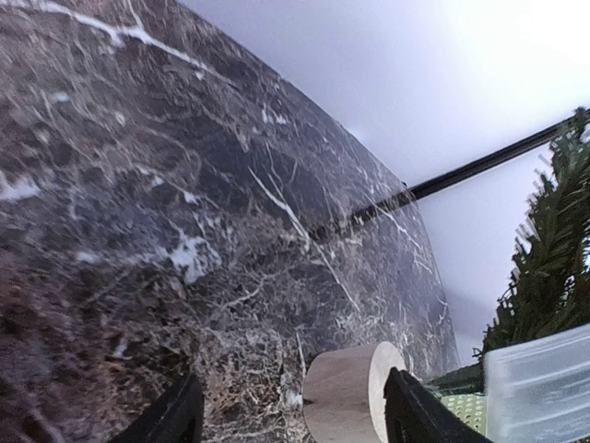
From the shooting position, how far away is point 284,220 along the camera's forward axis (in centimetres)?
24.6

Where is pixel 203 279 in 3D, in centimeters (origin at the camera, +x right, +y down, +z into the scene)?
(-4.4, 3.0, 16.2)

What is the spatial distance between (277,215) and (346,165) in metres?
0.205

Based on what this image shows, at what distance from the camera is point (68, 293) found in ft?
0.336

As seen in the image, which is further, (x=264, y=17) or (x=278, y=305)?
(x=264, y=17)

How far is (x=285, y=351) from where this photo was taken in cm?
19.1

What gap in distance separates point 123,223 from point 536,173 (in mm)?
918

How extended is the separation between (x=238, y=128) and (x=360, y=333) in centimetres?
21.1

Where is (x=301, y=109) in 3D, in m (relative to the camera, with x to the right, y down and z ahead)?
(0.018, -0.136, 0.363)

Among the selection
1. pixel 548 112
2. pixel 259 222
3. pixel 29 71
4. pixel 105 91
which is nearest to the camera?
pixel 29 71

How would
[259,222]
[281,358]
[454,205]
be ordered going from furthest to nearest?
[454,205]
[259,222]
[281,358]

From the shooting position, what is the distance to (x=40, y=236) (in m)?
0.099

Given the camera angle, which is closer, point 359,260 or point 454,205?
point 359,260

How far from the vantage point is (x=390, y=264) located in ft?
1.375

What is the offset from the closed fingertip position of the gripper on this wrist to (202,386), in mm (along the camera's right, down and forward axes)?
(-43, 25, 43)

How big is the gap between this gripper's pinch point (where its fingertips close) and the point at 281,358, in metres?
0.098

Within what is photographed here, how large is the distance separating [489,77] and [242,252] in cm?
53.8

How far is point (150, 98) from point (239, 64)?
5.49 inches

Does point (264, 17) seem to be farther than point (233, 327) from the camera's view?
Yes

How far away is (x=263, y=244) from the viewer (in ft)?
0.703

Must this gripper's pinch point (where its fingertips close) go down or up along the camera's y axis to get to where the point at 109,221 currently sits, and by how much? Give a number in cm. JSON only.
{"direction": "up", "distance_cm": 5.5}

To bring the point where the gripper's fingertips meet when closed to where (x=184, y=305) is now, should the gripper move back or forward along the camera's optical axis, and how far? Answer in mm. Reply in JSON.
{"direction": "forward", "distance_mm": 54}

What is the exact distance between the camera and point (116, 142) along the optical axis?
14.5 cm

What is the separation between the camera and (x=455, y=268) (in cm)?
76.0

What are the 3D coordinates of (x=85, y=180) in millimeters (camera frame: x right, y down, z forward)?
(-92, -19, 124)

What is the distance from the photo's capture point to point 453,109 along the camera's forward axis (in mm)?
526

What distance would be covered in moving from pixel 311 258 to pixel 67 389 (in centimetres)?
20.1
